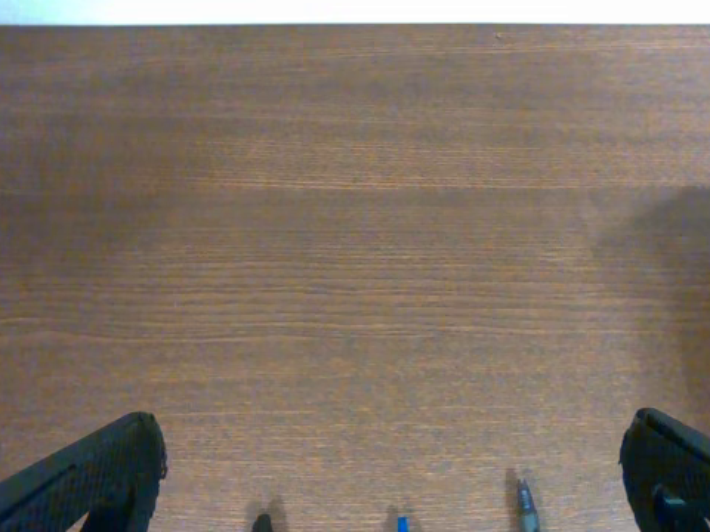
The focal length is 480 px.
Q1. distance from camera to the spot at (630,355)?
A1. 0.292 m

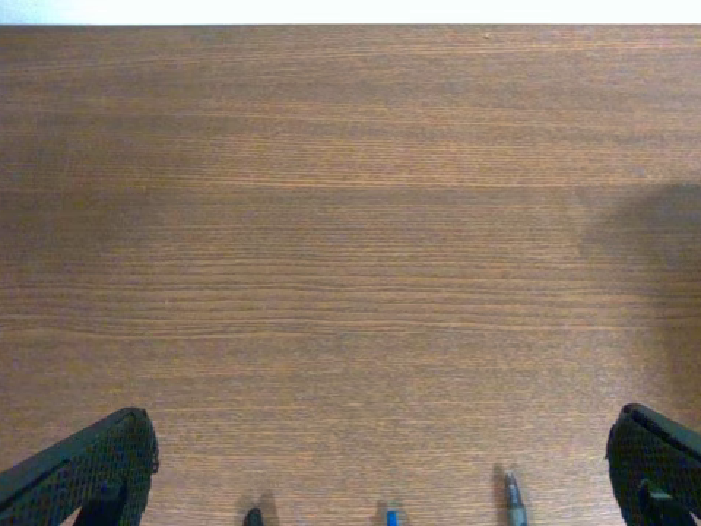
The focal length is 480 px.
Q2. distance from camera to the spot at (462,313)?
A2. 0.309 m

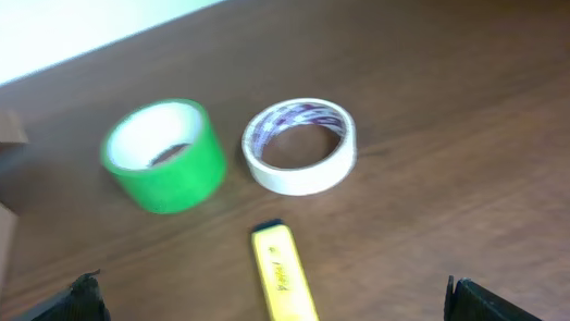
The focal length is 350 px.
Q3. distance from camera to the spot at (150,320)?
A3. 0.229 m

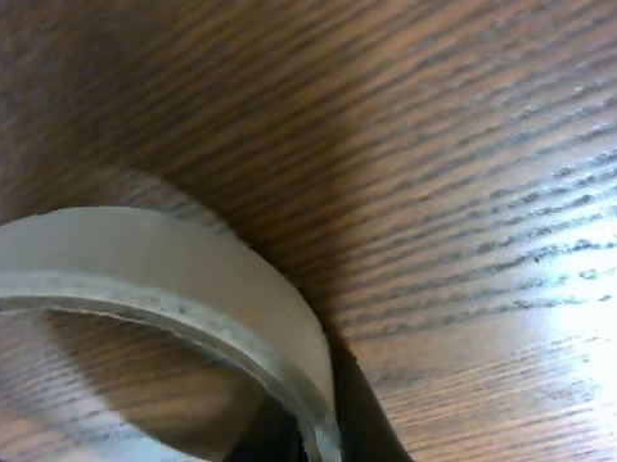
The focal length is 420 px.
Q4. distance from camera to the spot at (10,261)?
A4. 0.066 m

